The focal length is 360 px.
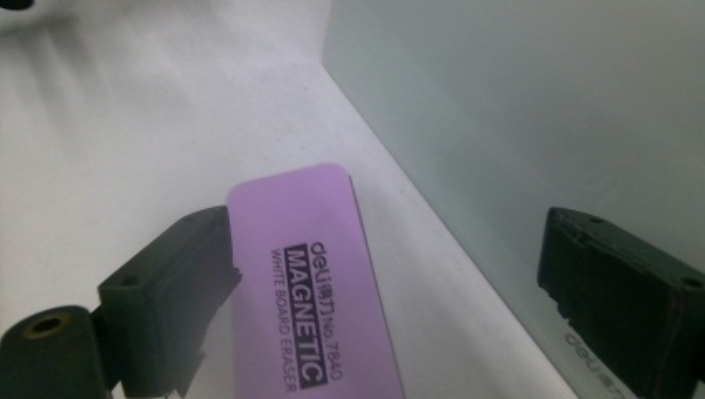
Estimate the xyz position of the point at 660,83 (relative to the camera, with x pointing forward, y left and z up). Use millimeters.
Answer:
(82, -71, 26)

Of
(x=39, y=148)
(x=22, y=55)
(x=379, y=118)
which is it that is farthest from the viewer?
(x=22, y=55)

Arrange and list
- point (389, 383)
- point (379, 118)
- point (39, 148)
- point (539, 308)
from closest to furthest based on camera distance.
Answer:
point (389, 383)
point (539, 308)
point (379, 118)
point (39, 148)

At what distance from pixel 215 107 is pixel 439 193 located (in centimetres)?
13.6

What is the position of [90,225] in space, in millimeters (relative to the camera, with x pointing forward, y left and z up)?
(176, 128, -13)

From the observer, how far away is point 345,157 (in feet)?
0.593

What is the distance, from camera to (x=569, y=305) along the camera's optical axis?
0.081 meters

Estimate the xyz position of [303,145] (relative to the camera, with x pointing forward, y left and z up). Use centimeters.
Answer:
(18.7, 2.5, 2.8)

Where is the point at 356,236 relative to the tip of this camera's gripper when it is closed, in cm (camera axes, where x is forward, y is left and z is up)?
(1.7, 0.7, -0.7)

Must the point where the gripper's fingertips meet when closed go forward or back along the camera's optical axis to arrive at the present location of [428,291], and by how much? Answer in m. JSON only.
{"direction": "forward", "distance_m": 0.032}

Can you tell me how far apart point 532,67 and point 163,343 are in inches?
4.61

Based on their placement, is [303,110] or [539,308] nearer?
[539,308]

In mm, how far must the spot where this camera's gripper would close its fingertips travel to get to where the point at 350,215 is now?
23

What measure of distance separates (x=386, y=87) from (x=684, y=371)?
0.460ft

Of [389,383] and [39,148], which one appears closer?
[389,383]

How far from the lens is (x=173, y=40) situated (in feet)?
0.787

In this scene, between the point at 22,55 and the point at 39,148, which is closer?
the point at 39,148

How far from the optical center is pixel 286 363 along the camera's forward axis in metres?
0.110

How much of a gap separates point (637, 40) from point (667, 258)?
52 millimetres

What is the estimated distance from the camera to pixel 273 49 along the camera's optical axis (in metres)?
0.226

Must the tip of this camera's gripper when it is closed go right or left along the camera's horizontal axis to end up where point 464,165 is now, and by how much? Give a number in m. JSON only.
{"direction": "right", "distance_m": 0.035}

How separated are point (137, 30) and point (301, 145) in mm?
165

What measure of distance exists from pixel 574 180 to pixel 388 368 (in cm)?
7.8

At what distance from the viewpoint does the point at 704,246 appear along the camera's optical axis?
83 millimetres

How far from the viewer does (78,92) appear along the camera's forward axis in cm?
22.4

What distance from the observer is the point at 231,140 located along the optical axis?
0.193 m

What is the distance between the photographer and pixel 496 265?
0.138 m
